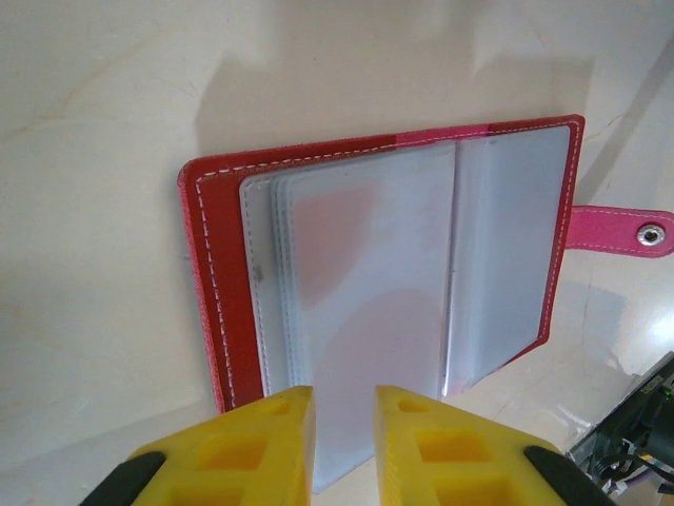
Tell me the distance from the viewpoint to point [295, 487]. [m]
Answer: About 0.064 m.
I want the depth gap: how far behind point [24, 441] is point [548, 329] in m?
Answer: About 0.116 m.
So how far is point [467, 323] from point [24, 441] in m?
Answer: About 0.131 m.
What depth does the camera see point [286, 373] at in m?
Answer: About 0.106 m.
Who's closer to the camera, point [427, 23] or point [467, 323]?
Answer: Point [427, 23].
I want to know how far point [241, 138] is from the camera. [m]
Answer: About 0.091 m.
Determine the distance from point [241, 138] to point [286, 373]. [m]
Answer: About 0.059 m.
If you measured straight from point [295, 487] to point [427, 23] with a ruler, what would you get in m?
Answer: About 0.115 m.
